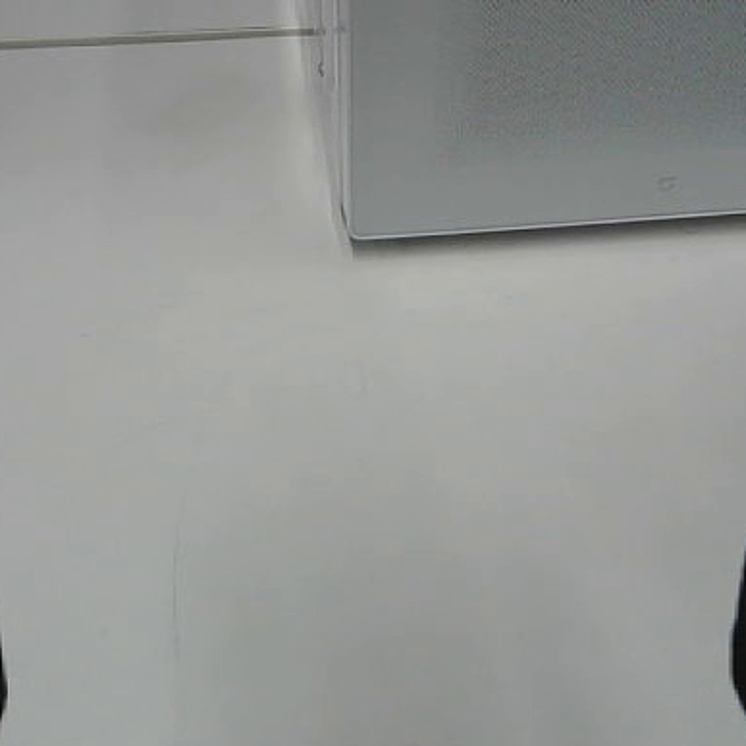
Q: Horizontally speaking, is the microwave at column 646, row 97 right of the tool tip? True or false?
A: True.
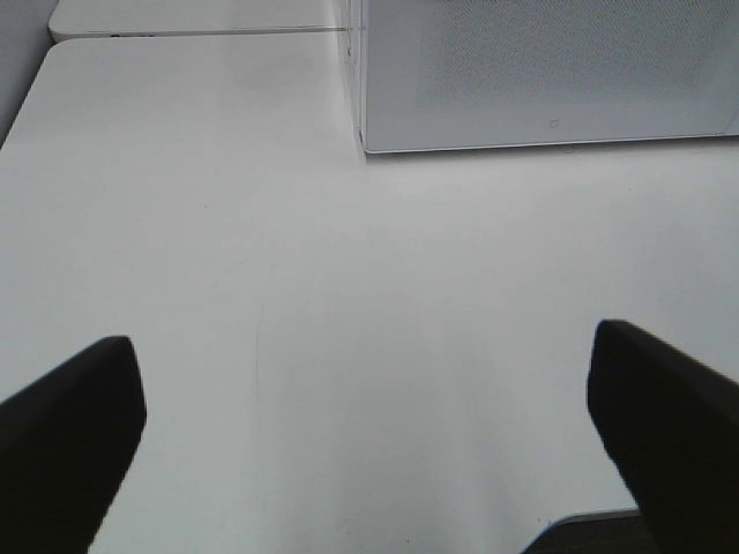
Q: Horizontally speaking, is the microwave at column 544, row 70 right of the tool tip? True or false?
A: True.
